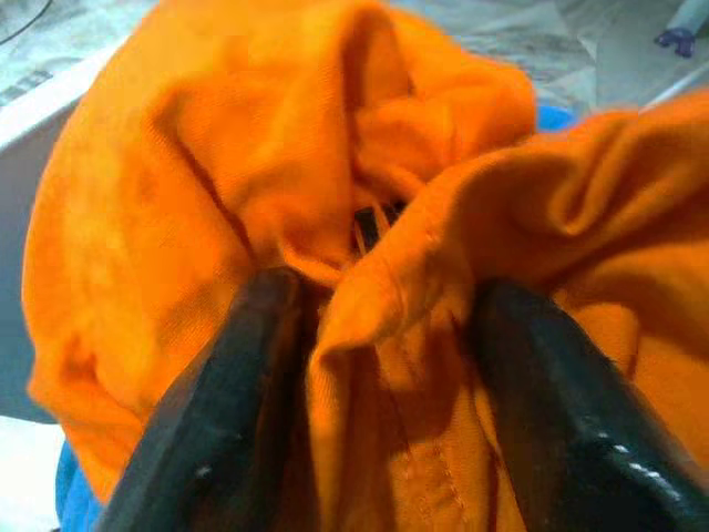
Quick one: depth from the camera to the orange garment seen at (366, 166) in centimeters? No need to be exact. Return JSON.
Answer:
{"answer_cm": 10}
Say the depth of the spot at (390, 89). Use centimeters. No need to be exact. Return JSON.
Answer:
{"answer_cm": 10}
